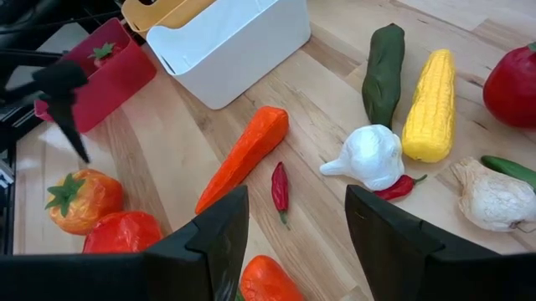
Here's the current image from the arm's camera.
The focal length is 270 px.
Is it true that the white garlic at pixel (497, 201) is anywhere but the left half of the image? yes
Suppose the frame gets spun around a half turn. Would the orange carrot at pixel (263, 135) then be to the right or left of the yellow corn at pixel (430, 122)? right
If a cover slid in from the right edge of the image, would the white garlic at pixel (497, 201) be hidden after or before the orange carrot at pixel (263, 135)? before
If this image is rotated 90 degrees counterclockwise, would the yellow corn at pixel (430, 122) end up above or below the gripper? above
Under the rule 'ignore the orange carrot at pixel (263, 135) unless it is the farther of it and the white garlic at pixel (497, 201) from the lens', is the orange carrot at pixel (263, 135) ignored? no
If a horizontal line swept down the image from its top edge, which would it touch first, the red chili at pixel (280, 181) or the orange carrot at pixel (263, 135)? the orange carrot
